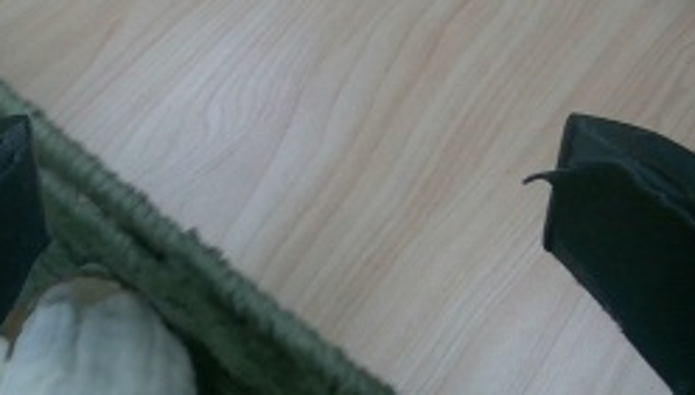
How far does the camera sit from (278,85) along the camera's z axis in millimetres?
289

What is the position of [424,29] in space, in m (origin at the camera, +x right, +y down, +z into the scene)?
(0.039, -0.087, 0.319)

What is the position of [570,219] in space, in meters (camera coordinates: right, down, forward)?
(0.033, 0.003, 0.098)

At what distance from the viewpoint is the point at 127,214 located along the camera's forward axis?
0.406 ft

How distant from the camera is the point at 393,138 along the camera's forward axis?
0.286 meters

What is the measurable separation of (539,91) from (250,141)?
14.5 centimetres

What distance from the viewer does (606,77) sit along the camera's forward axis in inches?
12.75

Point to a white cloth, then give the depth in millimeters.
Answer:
[82,393], 171 millimeters

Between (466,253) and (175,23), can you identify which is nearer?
(466,253)

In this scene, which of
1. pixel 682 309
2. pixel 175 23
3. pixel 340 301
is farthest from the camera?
pixel 175 23

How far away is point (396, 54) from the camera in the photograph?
309 millimetres

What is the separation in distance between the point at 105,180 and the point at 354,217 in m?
0.151

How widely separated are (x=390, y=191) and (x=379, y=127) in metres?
0.033

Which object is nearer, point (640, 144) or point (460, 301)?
point (640, 144)

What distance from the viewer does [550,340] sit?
0.255 meters

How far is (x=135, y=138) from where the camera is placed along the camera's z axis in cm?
26.3

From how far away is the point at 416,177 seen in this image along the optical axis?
0.278 m

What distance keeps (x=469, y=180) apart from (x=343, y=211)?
0.196ft
